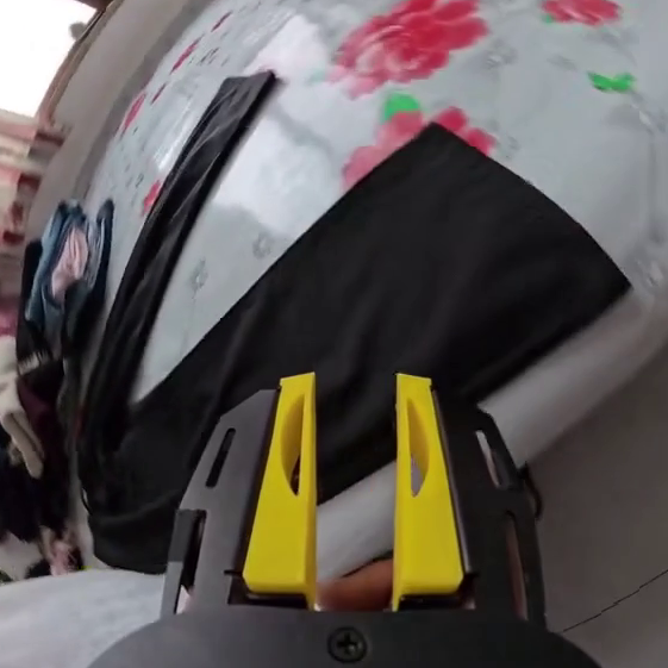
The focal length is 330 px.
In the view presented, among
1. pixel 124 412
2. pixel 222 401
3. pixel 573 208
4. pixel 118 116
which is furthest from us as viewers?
pixel 118 116

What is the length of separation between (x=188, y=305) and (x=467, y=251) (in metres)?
0.369

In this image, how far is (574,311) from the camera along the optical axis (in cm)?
18.3

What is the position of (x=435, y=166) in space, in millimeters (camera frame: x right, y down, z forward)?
(84, -143, 260)

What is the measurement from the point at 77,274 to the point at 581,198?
0.870 metres

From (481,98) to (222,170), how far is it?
375mm

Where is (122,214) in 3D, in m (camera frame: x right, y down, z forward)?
(-0.560, -0.335, 0.774)

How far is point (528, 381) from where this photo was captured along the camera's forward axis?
197 millimetres

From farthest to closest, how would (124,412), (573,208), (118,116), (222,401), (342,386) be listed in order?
(118,116) → (124,412) → (222,401) → (342,386) → (573,208)

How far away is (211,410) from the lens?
34.8 cm

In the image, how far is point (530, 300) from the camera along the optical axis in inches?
7.81

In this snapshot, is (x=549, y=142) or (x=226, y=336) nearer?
(x=549, y=142)

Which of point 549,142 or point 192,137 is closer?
point 549,142

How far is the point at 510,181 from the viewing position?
0.221m

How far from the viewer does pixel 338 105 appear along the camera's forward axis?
1.154 ft

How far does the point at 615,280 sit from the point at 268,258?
31.7 cm

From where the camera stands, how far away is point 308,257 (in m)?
0.315

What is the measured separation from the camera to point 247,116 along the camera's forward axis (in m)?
0.473

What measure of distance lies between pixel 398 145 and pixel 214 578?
1.109 feet

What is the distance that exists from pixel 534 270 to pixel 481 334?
0.056 meters

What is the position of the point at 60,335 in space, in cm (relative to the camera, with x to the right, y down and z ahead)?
(-67.1, -2.2, 66.6)

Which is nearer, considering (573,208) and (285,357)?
(573,208)

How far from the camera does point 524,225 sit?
208mm
